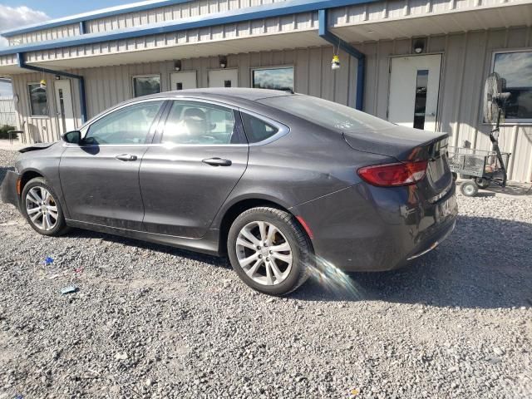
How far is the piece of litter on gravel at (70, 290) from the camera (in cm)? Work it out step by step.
Edges: (60, 292), (78, 288)
Real size ~ 14.8 cm
Size in the image = sqrt((78 - 60)**2 + (292 - 288)**2) = 18 px
Focal length ~ 420 px
Distance from the camera = focal length * real size / size in the image = 420 * 14.8 / 18 = 345.3 cm
